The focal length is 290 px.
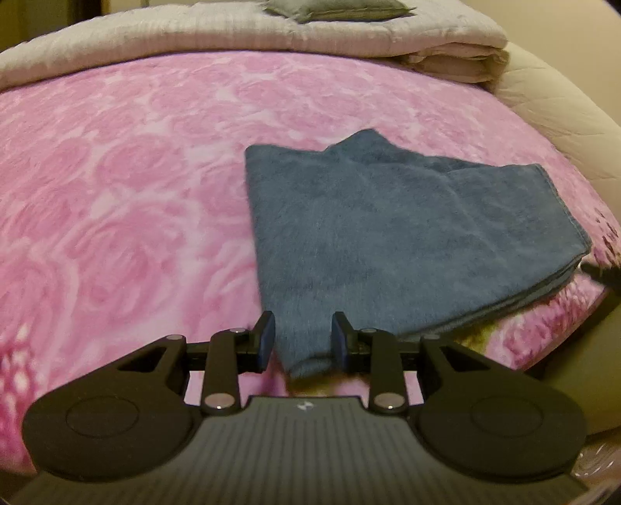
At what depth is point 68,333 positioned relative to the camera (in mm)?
159

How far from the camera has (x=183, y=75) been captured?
483mm

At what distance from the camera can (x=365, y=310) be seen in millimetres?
205

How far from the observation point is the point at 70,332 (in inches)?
6.28

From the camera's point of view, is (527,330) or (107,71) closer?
(527,330)

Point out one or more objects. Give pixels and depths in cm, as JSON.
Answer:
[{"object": "pink rose-patterned blanket", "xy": [116, 175], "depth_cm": 27.7}]

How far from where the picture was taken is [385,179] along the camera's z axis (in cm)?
30.7

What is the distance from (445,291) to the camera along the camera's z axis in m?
0.221

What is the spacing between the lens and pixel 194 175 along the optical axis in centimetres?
29.1

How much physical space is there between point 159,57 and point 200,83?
0.252m

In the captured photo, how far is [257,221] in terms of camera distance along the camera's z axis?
0.245 meters

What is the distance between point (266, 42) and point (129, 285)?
0.702 m

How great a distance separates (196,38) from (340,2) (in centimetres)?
42.8

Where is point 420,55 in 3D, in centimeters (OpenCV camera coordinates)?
(37.7, -63.6, 74.0)

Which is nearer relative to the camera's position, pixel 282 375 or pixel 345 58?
pixel 282 375

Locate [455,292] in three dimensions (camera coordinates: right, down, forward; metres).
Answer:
(0.125, 0.035, 0.220)

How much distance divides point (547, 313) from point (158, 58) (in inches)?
35.43

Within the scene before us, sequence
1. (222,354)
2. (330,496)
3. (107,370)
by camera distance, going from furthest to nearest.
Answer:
(222,354) → (107,370) → (330,496)
